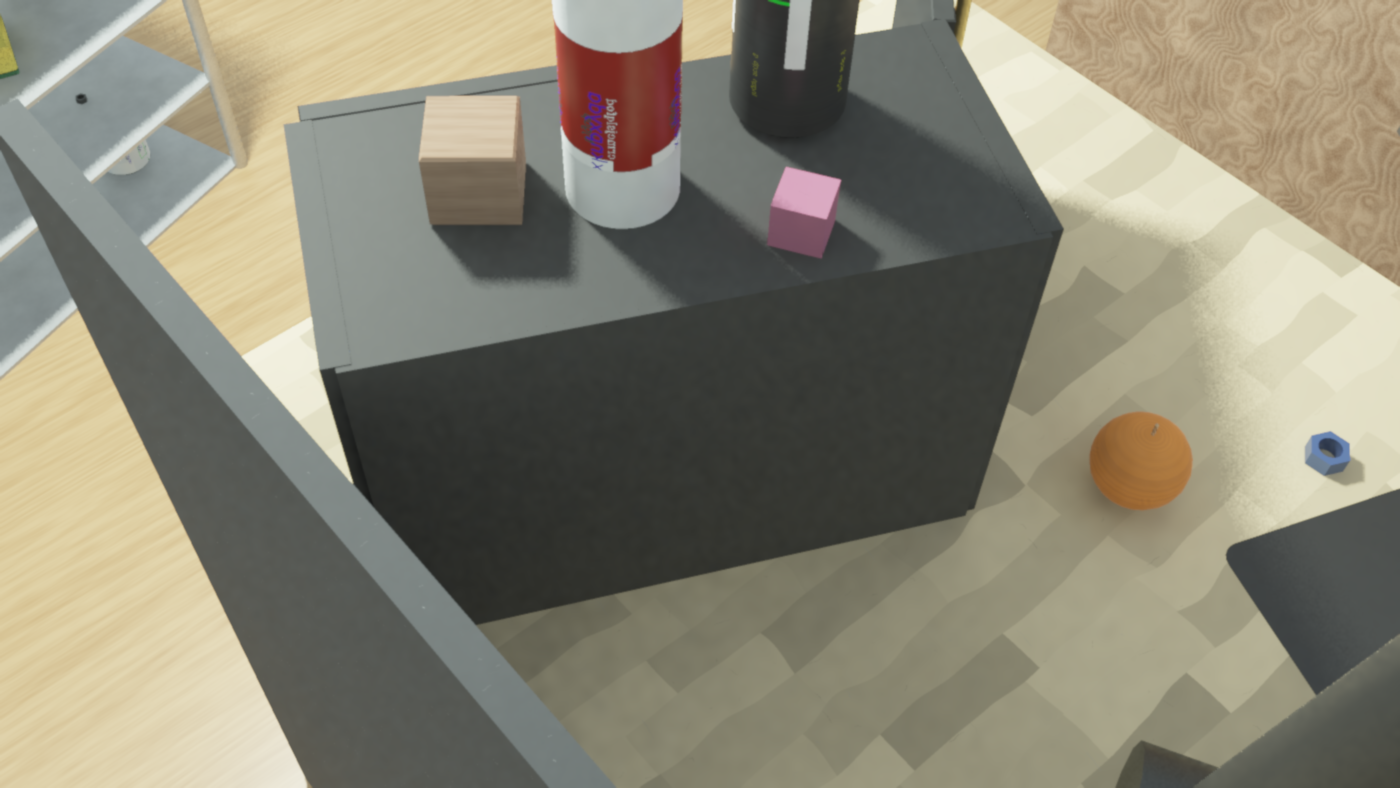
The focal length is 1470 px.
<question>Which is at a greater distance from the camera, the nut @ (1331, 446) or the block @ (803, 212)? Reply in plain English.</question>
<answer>As for the nut @ (1331, 446) and the block @ (803, 212), the farther away is the nut.</answer>
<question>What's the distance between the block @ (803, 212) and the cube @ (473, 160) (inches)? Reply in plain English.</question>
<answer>The estimated distance from the cube @ (473, 160) to the block @ (803, 212) is 6.4 in.</answer>
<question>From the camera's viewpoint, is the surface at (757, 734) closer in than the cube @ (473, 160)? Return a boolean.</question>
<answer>False</answer>
